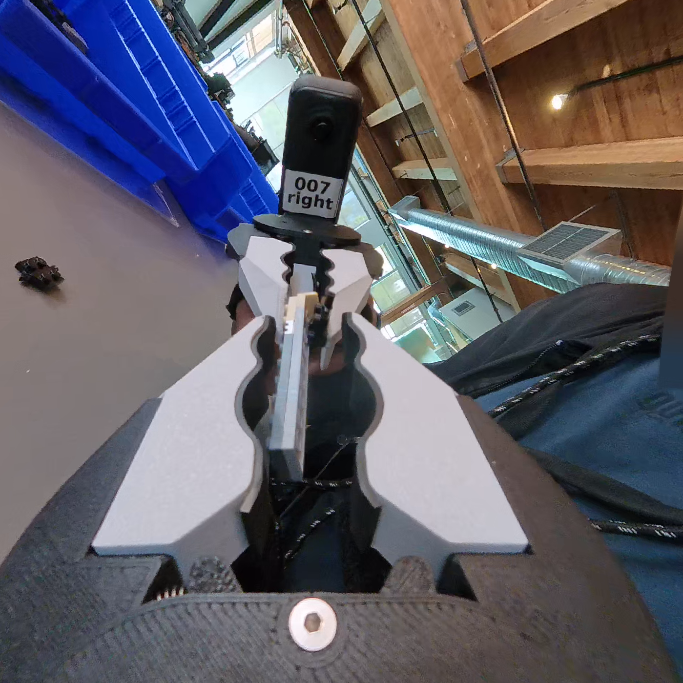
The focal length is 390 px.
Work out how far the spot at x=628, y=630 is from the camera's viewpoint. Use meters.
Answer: 0.055 metres
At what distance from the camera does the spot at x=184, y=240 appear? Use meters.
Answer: 0.433 metres
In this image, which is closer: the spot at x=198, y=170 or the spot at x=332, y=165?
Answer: the spot at x=332, y=165
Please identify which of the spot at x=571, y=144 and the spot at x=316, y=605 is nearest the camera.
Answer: the spot at x=316, y=605
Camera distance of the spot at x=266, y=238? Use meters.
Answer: 0.235 metres
